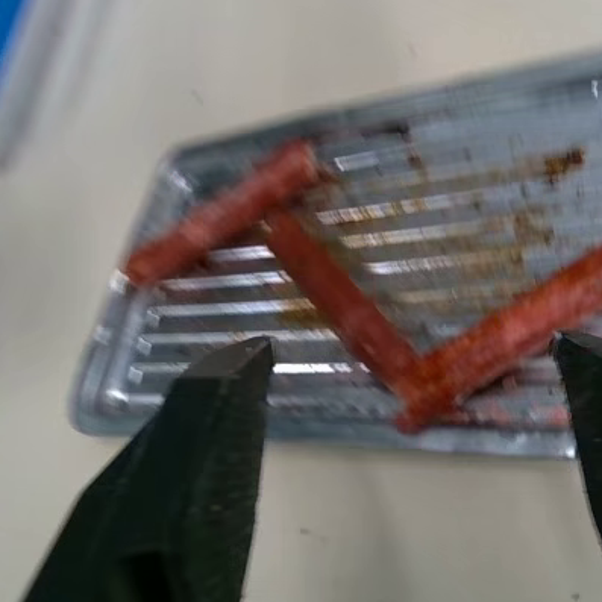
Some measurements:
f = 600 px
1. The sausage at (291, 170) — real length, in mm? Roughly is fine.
95 mm
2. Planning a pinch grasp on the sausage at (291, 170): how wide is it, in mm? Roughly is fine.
19 mm
